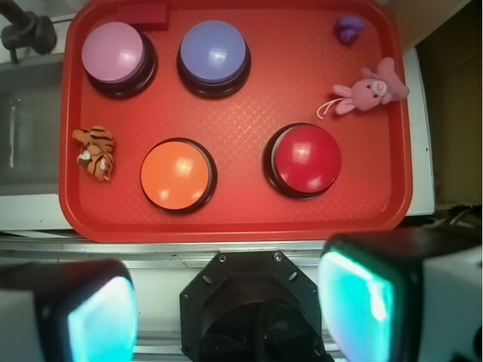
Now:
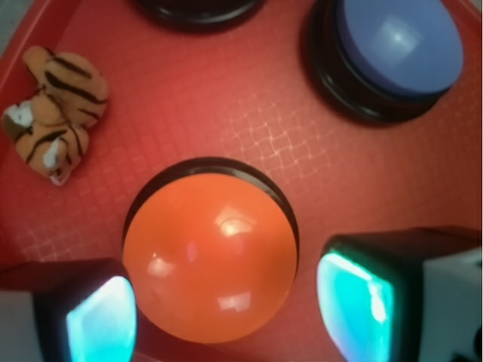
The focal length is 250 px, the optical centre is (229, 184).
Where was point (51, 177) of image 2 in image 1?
[104, 177]
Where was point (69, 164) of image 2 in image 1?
[109, 168]
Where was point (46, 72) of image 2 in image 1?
[90, 135]
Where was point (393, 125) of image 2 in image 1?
[237, 91]
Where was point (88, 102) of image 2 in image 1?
[107, 140]
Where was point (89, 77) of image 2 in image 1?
[104, 131]
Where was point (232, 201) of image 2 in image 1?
[172, 151]
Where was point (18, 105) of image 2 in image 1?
[82, 153]
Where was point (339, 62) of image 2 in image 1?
[193, 81]
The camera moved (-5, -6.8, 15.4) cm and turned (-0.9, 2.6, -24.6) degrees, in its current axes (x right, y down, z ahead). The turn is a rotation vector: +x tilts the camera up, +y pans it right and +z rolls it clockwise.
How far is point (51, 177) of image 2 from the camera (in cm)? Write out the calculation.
Match in image 1: (104, 177)
Lens distortion: too large to triangulate
Estimated depth ≈ 11.0 cm
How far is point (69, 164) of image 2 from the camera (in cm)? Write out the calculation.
Match in image 1: (109, 168)
Lens distortion: too large to triangulate
Estimated depth ≈ 10.9 cm
